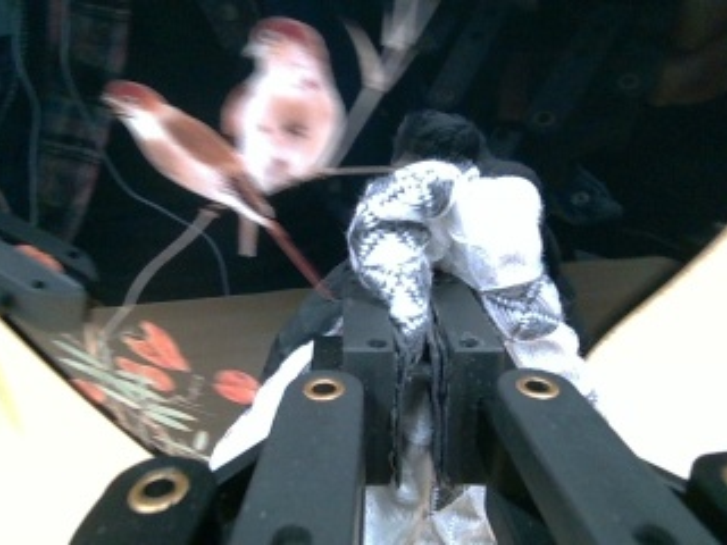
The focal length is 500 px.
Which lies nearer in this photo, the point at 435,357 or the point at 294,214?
the point at 435,357

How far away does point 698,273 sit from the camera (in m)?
0.28

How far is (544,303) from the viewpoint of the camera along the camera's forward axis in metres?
0.09

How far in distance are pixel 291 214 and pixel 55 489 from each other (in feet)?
0.64

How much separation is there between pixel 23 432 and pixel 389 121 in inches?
9.39

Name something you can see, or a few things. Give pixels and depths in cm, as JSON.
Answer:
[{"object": "painted birds", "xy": [255, 126], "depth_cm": 9.6}]

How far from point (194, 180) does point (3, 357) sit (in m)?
0.22

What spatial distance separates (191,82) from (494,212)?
62 millimetres

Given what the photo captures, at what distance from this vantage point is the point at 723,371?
0.803 ft

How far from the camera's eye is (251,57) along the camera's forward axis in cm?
8.7

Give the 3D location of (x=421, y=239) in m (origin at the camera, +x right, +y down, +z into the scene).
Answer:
(0.010, -0.006, 0.087)

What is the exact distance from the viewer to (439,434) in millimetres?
81

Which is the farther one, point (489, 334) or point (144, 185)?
point (144, 185)

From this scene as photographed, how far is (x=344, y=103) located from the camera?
0.292ft

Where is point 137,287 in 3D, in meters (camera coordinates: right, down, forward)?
(-0.065, 0.004, 0.142)

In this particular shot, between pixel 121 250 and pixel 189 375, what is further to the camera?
pixel 189 375

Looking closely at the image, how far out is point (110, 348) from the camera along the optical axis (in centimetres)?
16.8

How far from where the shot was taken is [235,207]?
0.11m
